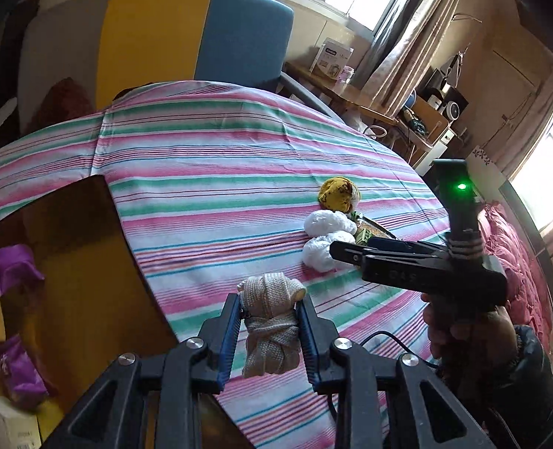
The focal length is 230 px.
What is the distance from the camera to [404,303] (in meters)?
0.287

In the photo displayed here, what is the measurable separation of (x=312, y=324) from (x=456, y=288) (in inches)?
4.55

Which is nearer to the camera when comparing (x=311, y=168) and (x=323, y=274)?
(x=323, y=274)

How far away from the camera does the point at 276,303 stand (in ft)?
0.347

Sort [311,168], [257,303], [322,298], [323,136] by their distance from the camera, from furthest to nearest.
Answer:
1. [323,136]
2. [311,168]
3. [322,298]
4. [257,303]

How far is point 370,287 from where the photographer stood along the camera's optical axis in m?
0.283

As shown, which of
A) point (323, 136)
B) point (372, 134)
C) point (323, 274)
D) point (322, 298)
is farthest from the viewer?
point (372, 134)

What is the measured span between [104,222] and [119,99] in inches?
12.51

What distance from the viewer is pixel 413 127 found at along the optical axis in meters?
1.420

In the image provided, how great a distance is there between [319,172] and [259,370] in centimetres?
36.5

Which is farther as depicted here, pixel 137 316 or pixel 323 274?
pixel 323 274

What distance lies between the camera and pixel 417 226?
1.474 feet

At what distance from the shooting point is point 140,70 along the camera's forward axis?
1.849 ft

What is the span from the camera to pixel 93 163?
0.240m

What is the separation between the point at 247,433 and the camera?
0.420 feet

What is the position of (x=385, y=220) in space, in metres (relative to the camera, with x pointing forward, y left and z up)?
(0.403, -0.208, 0.009)

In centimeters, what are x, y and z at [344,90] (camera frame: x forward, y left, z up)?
(101.8, -36.3, 70.9)

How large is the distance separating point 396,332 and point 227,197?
0.288 metres

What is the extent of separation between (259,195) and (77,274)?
248 millimetres

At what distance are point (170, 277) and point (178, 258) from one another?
0.022 metres

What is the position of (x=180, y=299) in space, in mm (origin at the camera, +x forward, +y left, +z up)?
(186, 87, -67)

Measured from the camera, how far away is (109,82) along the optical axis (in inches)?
20.74

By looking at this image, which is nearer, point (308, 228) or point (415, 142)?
point (308, 228)
